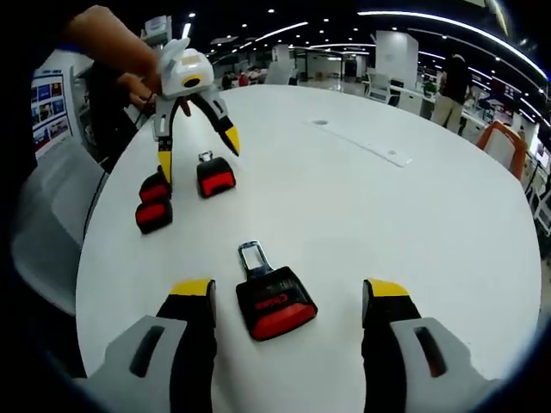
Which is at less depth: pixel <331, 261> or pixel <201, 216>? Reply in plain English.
From the camera's viewpoint, the closer of pixel <331, 261> and pixel <201, 216> is pixel <331, 261>.

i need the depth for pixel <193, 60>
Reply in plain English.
Seen from the camera, pixel <193, 60> lies at a depth of 16.3 centimetres.

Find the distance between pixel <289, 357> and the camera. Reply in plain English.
From the lens, pixel <289, 357> is about 9.5 centimetres away.

